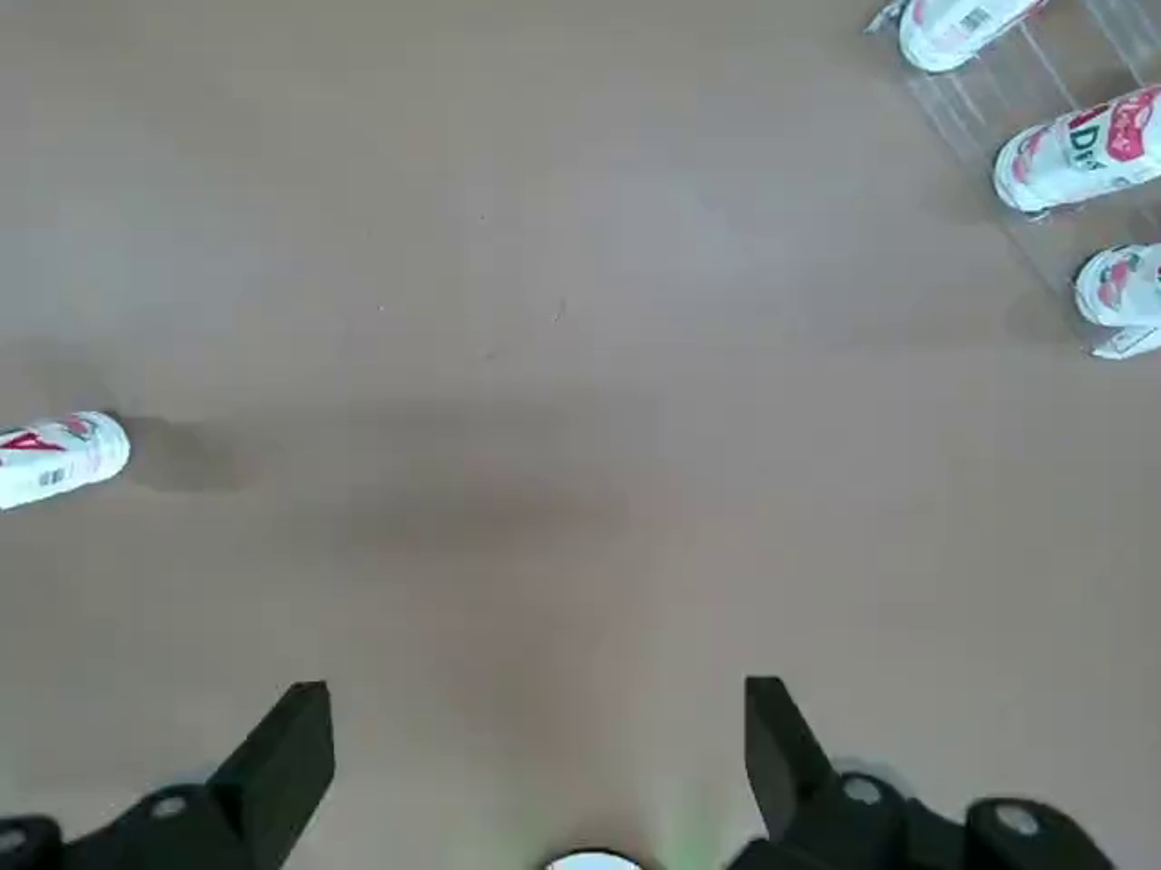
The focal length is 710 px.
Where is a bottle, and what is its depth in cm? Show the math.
Position in the image: (55, 459)
Endpoints: (52, 421), (69, 492)
Span in pixels = sqrt((69 - 52)^2 + (492 - 421)^2) = 73 px
Physical span: about 6.1 cm
Distance = focal length * physical span / span in pixels = 710 * 6.1 / 73 = 59.3 cm
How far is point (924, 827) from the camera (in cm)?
9.5
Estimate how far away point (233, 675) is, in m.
0.70
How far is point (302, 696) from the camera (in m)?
0.14
